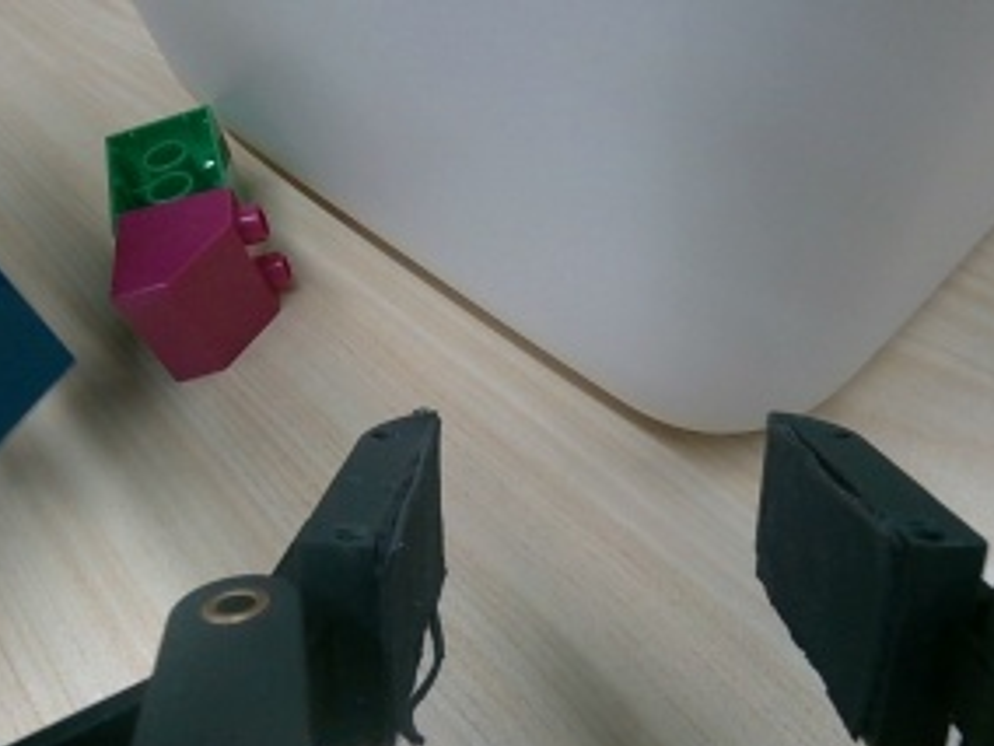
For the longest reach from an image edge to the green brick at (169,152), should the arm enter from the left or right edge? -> Right.
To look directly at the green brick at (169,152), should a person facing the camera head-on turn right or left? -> Right.
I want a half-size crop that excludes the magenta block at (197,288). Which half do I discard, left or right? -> Left.
